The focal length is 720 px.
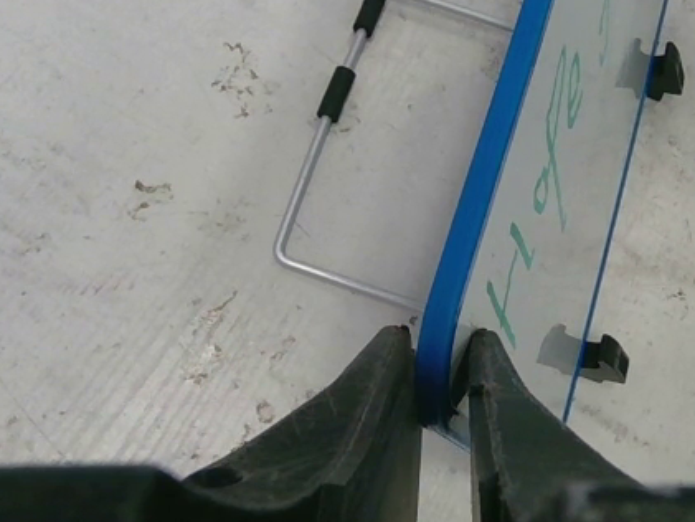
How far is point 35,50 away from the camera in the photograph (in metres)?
0.334

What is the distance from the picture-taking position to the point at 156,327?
1.026 feet

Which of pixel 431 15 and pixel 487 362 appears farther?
pixel 431 15

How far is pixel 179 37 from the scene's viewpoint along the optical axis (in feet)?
1.128

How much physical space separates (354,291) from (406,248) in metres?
0.032

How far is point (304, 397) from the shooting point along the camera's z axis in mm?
313

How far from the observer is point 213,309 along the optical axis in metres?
0.317

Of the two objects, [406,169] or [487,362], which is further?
[406,169]

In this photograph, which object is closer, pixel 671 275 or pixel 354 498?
pixel 354 498

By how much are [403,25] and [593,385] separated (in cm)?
20.2

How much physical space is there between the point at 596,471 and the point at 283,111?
28.7 cm

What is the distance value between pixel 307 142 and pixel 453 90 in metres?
0.079

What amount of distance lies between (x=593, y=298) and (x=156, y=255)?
7.76 inches

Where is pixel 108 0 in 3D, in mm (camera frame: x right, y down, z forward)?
(-106, -118, 344)

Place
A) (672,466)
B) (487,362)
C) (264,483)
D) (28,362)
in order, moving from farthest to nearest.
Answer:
(672,466), (28,362), (487,362), (264,483)

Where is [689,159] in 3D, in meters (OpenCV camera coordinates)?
(0.187, -0.056, 0.367)

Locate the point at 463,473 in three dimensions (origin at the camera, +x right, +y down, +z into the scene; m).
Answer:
(0.053, 0.096, 0.318)

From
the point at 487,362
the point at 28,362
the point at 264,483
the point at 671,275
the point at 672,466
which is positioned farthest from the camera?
the point at 671,275

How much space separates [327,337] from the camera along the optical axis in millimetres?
320

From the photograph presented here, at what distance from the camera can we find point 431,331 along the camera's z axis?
12.4cm

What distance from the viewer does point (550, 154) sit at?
168 mm

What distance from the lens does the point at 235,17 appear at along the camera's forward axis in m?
0.350

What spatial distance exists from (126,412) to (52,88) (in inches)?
5.63
